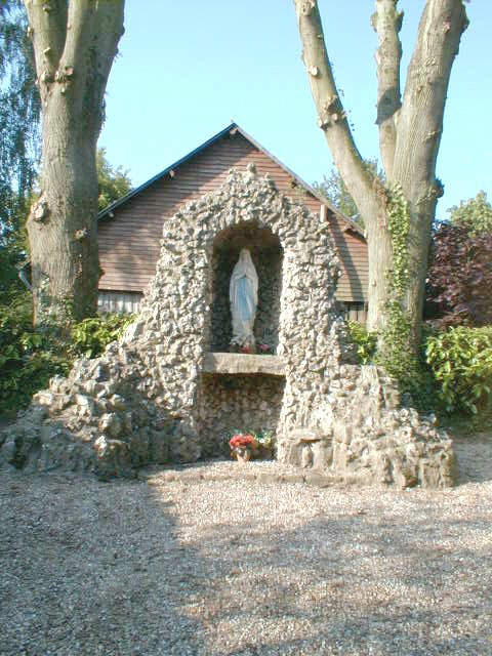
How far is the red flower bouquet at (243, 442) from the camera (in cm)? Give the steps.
Opposite edges: (228, 444), (257, 440)
True size ≈ 33.2 cm
Apparent size = sqrt((257 - 228)^2 + (444 - 440)^2) = 29 px
Focal length ≈ 650 px
Distance = focal length * true size / apparent size = 650 * 33.2 / 29 = 744.1 cm
